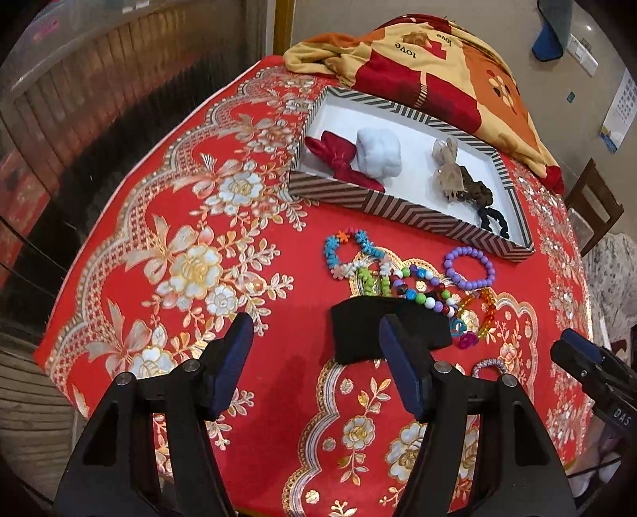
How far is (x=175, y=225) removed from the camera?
22.0 centimetres

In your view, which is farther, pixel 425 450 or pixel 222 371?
pixel 222 371

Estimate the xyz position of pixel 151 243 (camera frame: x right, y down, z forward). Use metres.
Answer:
(-0.165, -0.018, 0.208)

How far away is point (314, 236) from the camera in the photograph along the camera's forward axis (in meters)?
0.23

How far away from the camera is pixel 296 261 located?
0.22 meters

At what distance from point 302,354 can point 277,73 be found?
51.7 cm

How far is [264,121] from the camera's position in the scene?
31.0cm

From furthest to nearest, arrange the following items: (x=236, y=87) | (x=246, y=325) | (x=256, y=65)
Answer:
(x=256, y=65) → (x=236, y=87) → (x=246, y=325)

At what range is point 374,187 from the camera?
253mm

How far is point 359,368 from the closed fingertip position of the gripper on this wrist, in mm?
84

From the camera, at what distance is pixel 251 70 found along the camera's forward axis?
0.41m

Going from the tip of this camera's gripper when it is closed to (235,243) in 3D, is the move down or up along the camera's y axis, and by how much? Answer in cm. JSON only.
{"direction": "up", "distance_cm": 5.1}

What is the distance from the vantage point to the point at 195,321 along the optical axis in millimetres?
184

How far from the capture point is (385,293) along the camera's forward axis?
0.21 metres

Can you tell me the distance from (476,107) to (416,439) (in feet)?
1.92

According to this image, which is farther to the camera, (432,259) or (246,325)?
(432,259)

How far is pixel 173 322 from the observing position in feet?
0.59

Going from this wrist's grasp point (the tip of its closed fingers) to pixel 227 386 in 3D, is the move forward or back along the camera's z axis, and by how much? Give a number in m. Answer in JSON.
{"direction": "back", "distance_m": 0.051}

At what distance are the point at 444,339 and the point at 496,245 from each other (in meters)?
0.15

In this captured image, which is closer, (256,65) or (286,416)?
(286,416)

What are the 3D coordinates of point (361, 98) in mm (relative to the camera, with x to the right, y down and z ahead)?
(75, -261, 327)

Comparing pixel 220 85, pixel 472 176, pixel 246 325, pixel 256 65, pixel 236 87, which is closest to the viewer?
pixel 246 325

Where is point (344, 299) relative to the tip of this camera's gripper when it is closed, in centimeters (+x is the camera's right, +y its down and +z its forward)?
(2.6, -0.2, 7.9)

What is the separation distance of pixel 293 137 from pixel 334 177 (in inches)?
4.47

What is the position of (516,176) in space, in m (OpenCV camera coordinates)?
(0.427, -0.179, 0.369)

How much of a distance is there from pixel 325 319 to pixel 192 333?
112 millimetres

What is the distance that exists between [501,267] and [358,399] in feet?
0.80
